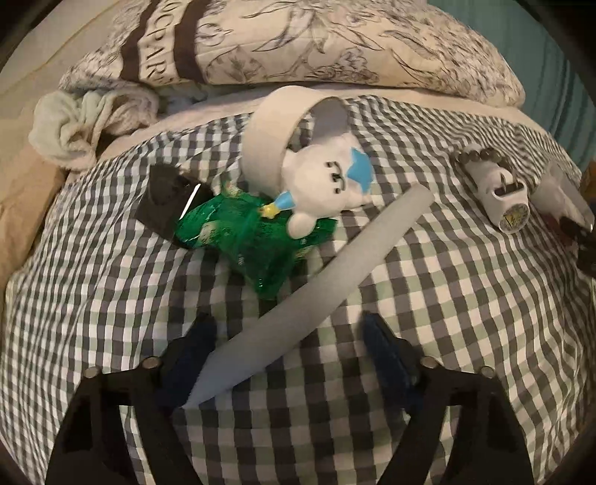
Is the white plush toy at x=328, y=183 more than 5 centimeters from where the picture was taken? yes
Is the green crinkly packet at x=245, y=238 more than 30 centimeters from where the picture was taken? no
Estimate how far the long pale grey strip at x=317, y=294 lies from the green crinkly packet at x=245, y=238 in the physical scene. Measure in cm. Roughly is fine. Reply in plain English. They're about 5 centimeters apart.
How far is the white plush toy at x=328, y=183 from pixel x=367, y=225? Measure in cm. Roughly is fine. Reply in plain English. 4 centimeters or so.
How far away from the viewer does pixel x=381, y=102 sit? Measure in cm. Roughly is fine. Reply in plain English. Depth: 24 centimeters.
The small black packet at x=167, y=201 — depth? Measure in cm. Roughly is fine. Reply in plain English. Its depth is about 14 centimeters.
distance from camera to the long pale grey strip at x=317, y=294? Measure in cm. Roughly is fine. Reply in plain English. I'd estimate 11 centimeters.
